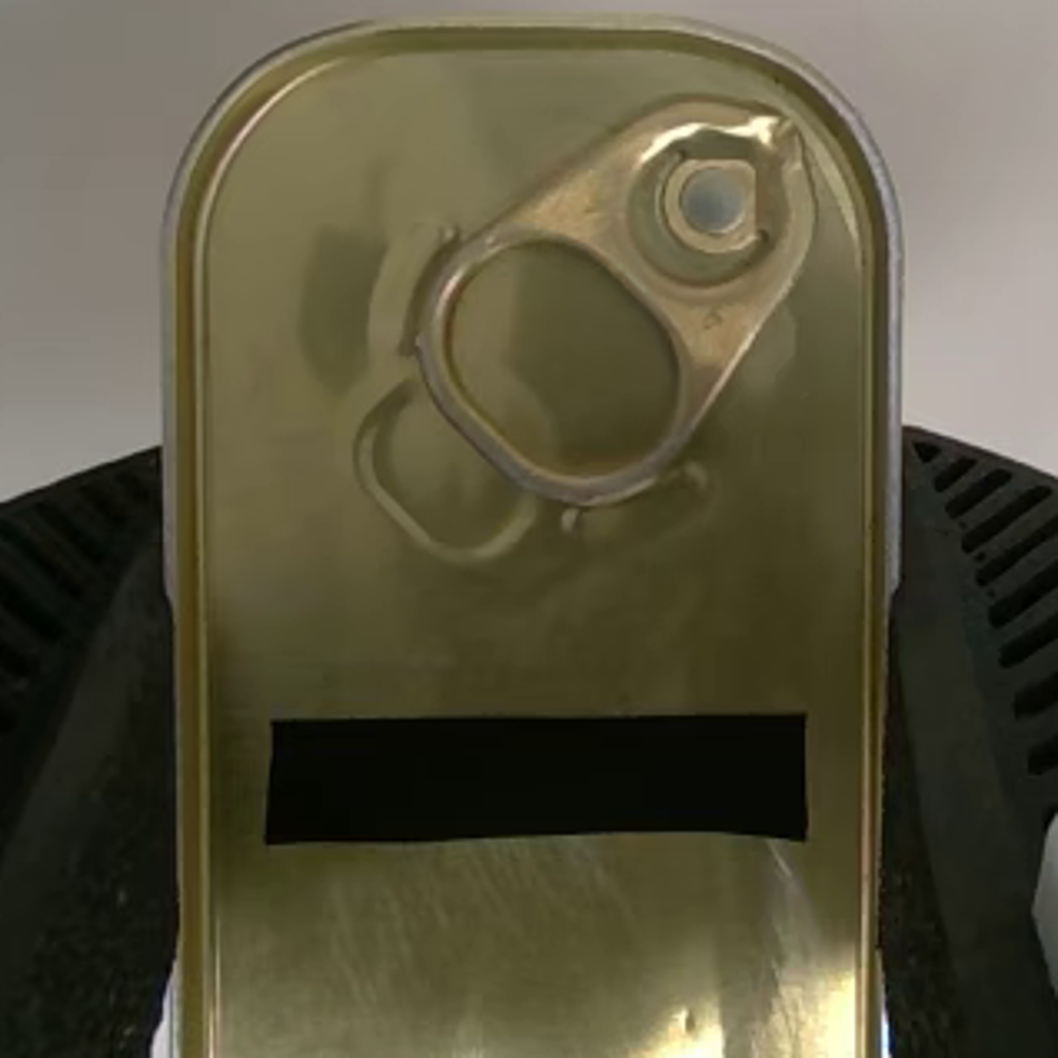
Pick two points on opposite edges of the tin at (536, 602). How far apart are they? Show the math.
True size ~ 5.2 cm
Edges: (174, 602), (889, 602)
Size in pixels = 889 - 174 = 715 px
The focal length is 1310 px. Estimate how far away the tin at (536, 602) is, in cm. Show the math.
Distance from the camera = focal length * true size / size in pixels = 1310 * 5.2 / 715 = 9.5 cm
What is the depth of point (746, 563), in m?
0.10
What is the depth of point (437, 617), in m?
0.09
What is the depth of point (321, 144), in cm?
9.3
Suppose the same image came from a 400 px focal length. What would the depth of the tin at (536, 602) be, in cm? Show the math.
Distance from the camera = focal length * true size / size in pixels = 400 * 5.2 / 715 = 2.9 cm
